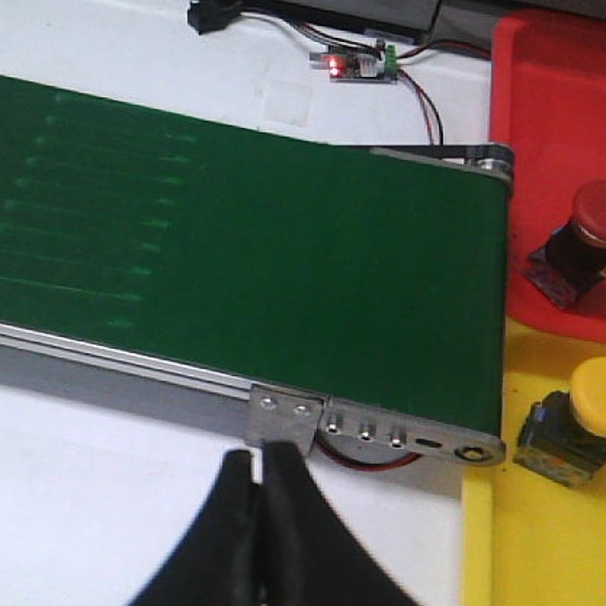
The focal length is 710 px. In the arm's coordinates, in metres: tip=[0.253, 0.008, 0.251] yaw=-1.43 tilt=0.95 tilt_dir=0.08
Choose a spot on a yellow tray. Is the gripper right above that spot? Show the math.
Yellow tray: at (596, 577)
Going straight down, the gripper lands: below the picture
Gap right in the picture ≈ 0.176 m
Gap up in the picture ≈ 0.044 m
Picture right, in the arm's axes = (cos(yaw), sin(yaw)) = (cos(-1.43), sin(-1.43)) = (0.140, -0.990)
Picture up, in the arm's axes = (-sin(yaw), cos(yaw)) = (0.990, 0.140)
Move = gap right × picture right + gap up × picture up = 0.176 × (0.140, -0.990) + 0.044 × (0.990, 0.140) = (0.068, -0.168) m
New position = tip + move = (0.253, 0.008) + (0.068, -0.168) = (0.321, -0.160) m
Length of the move = √(0.068² + (-0.168)²) = 0.181 m
Lined up (within 0.02 m)? 0.181 ≥ 0.02, so no
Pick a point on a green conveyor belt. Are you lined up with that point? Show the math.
Green conveyor belt: at (298, 265)
Going straight down, the gripper lands: below the picture
Gap right in the picture ≈ 0.029 m
Gap up in the picture ≈ 0.171 m
Picture right, in the arm's axes = (cos(yaw), sin(yaw)) = (cos(-1.43), sin(-1.43)) = (0.140, -0.990)
Picture up, in the arm's axes = (-sin(yaw), cos(yaw)) = (0.990, 0.140)
Move = gap right × picture right + gap up × picture up = 0.029 × (0.140, -0.990) + 0.171 × (0.990, 0.140) = (0.173, -0.005) m
New position = tip + move = (0.253, 0.008) + (0.173, -0.005) = (0.426, 0.003) m
Length of the move = √(0.173² + (-0.005)²) = 0.173 m
Lined up (within 0.02 m)? 0.173 ≥ 0.02, so no
